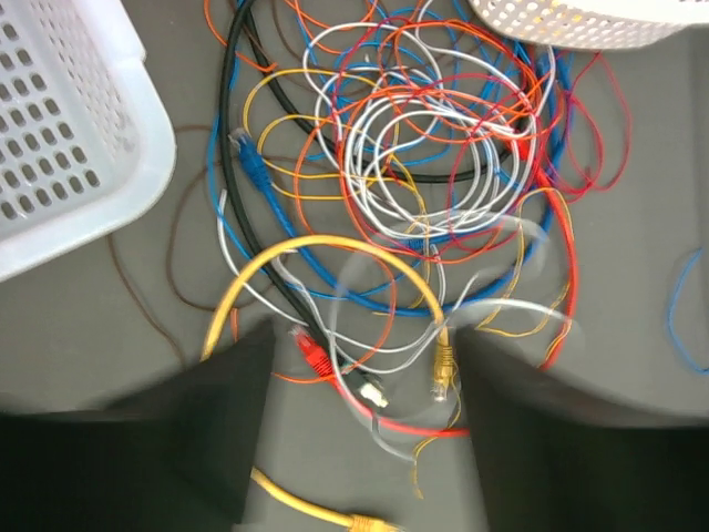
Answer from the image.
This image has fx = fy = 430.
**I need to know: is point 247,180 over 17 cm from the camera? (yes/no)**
Yes

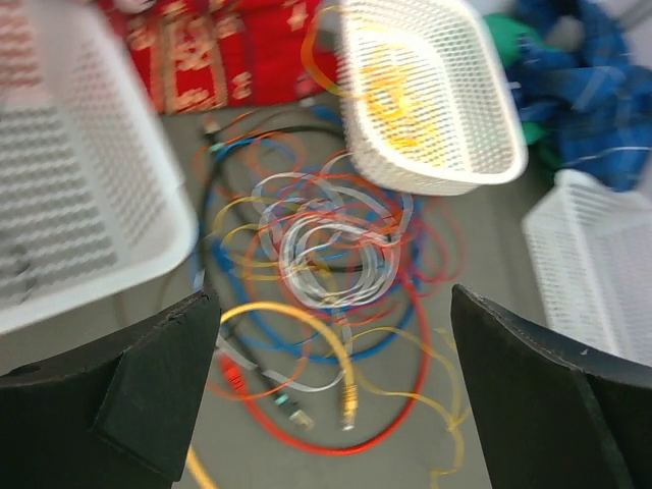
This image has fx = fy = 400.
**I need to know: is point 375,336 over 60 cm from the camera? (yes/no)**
No

